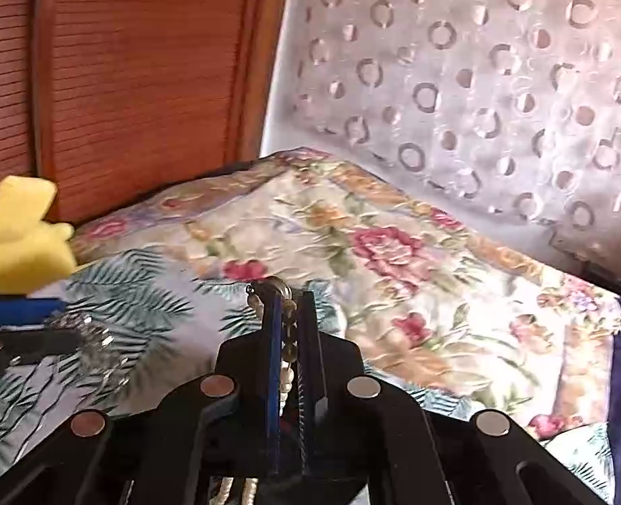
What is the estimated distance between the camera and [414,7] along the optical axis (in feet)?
5.61

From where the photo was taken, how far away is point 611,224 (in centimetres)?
161.3

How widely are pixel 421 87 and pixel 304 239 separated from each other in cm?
121.3

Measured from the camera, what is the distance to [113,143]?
0.97 meters

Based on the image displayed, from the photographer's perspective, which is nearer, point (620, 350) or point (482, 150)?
point (620, 350)

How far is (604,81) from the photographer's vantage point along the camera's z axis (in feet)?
4.55

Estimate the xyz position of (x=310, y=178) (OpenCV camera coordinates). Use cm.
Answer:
(0.2, -24.7, 137.3)

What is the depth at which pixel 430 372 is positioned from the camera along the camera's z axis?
31.63 inches

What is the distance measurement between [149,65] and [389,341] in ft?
2.95

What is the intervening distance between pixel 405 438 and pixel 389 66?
211.3 centimetres

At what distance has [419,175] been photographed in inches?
81.73

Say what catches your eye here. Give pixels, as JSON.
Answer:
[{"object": "bead strand", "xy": [288, 341]}]

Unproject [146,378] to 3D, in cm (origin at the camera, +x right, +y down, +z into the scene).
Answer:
(-15.6, 12.5, 36.6)

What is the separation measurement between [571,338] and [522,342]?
0.19 meters

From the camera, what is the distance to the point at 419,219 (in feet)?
4.42

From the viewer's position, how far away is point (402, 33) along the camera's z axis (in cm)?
180.0

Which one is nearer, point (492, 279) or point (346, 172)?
point (492, 279)
